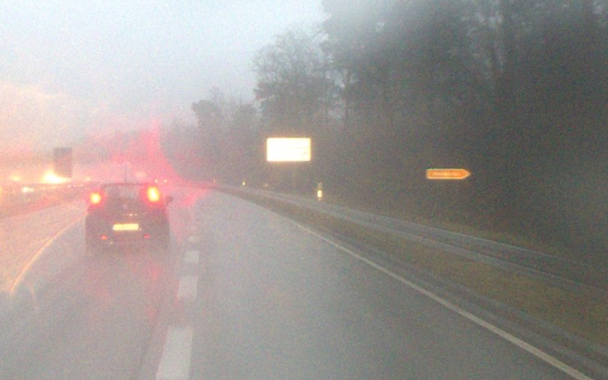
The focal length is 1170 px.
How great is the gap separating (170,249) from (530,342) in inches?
465

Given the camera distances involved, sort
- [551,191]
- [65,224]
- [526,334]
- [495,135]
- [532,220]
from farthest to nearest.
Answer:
[495,135], [532,220], [551,191], [65,224], [526,334]

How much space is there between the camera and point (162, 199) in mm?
22375

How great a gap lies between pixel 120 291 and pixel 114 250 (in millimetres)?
759

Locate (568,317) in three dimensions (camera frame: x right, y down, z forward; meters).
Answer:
(2.79, 1.29, 12.68)

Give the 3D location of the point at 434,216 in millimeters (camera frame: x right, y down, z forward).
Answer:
(4772, 919, 43646)

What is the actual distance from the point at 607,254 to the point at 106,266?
10.2m

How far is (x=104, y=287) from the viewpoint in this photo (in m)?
22.0

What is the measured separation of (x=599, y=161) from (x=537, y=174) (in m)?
2.46

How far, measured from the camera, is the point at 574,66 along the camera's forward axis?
1194 inches

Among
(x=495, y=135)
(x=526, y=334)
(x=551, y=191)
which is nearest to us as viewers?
(x=526, y=334)

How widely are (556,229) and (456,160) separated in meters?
10.6

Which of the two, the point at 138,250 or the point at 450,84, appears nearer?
the point at 138,250

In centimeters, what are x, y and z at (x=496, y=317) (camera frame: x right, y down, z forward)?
(215, 137, 1338)

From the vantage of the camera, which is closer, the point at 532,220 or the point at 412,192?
the point at 532,220

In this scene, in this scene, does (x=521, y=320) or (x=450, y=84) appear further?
(x=450, y=84)

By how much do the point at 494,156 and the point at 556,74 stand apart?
1251 centimetres

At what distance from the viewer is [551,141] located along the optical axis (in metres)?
32.7

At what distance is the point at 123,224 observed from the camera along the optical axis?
22.1m

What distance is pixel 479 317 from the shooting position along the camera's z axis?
1339 centimetres

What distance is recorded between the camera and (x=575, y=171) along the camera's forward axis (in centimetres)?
3189

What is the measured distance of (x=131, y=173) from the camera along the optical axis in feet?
72.9

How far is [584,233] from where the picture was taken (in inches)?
1199
